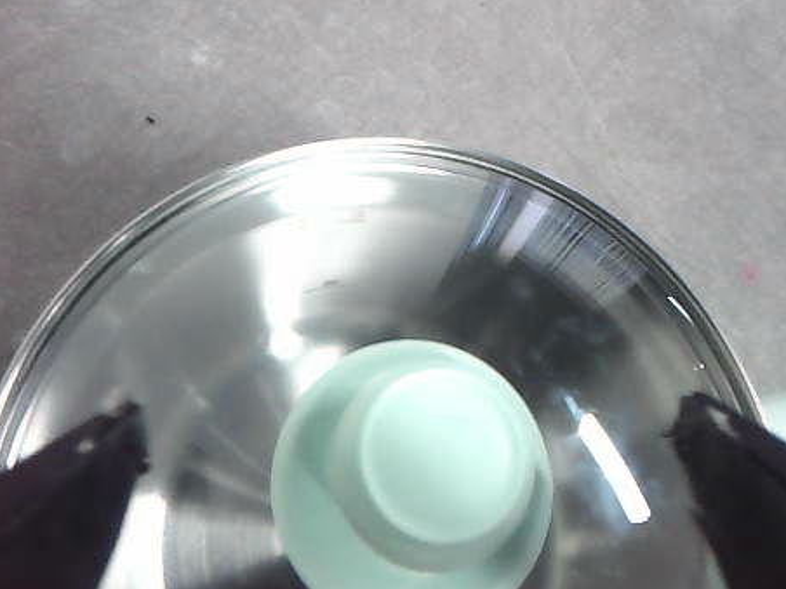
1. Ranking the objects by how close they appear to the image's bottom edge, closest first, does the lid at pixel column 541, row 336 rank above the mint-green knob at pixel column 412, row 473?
no
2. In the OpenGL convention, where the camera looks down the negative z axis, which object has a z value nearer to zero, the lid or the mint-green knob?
the mint-green knob
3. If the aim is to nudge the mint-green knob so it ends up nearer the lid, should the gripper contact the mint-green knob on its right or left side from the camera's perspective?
left
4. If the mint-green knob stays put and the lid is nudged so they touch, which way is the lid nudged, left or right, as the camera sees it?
left
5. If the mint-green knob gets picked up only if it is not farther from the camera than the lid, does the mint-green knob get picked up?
yes
